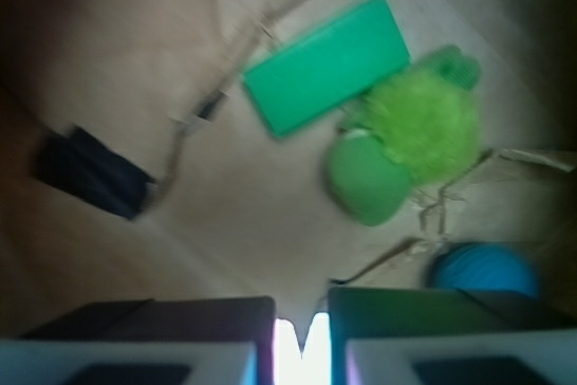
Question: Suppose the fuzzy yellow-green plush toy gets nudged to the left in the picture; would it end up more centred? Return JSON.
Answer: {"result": "yes"}

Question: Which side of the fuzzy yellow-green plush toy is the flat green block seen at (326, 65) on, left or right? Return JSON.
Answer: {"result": "left"}

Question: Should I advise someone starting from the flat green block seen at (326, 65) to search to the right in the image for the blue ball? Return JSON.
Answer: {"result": "yes"}

